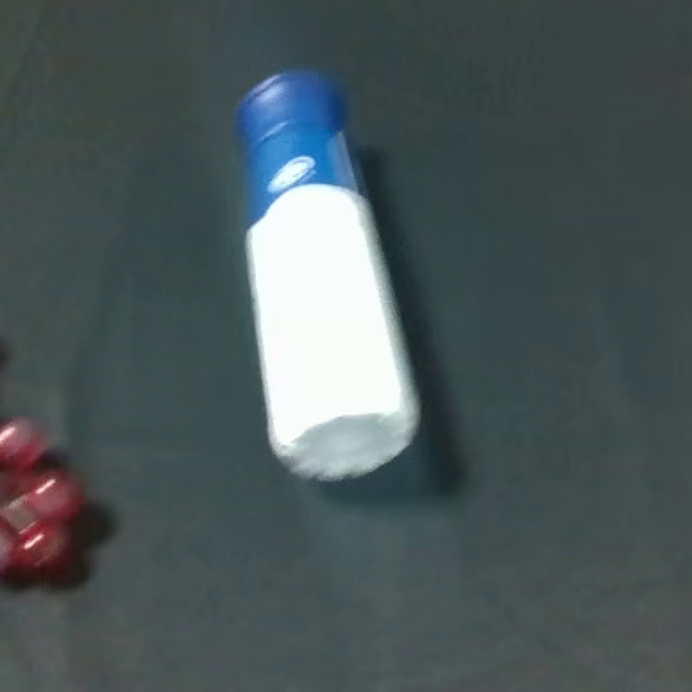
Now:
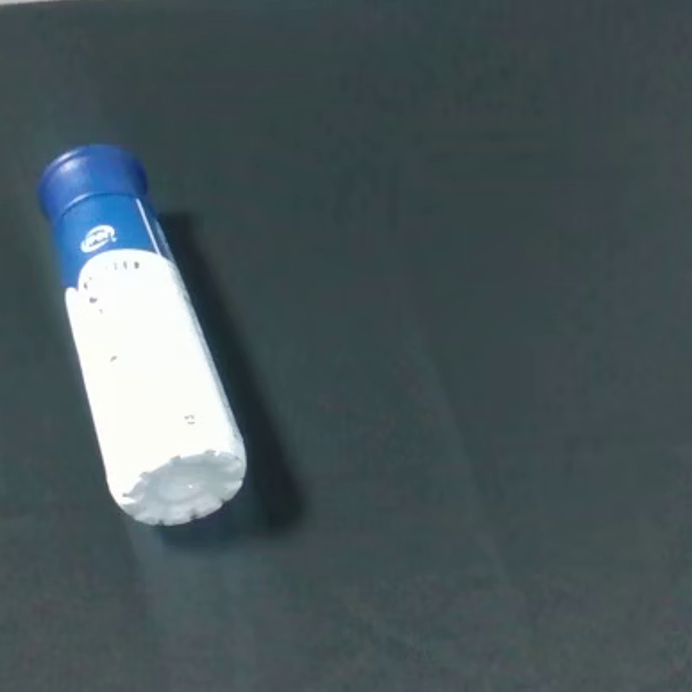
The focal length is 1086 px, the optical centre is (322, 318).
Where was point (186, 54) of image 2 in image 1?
out of view
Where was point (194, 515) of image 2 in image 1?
[349, 474]
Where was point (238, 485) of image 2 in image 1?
[399, 449]
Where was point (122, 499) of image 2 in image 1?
[281, 450]
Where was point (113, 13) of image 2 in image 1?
out of view
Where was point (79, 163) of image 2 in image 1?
[283, 89]
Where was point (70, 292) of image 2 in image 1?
[257, 226]
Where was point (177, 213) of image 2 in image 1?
[370, 149]
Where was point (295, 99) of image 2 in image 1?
[506, 37]
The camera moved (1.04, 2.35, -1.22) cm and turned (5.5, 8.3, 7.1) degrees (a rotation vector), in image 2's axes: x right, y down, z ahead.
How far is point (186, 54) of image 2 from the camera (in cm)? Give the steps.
Match in image 1: out of view, so can't triangulate
Depth by eye ≈ 61.7 cm
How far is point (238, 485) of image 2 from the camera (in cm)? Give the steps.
Match in image 1: (399, 449)
Lens distortion: small
With the camera's turn undone = (399, 449) rotated by (-5.5, -8.3, -7.1) degrees = (264, 555)
Parallax in y = 555 - 485 = 70 px
Pixels from centre = 555 - 318 = 237 px
Depth = (focal length * move down - pixels from centre * move ahead) / parallax = (1086 * 2.35 - 237 * (-1.22)) / 70 = (2552.1 - (-289.14)) / 70 = 2841.24 / 70 = 40.6 cm
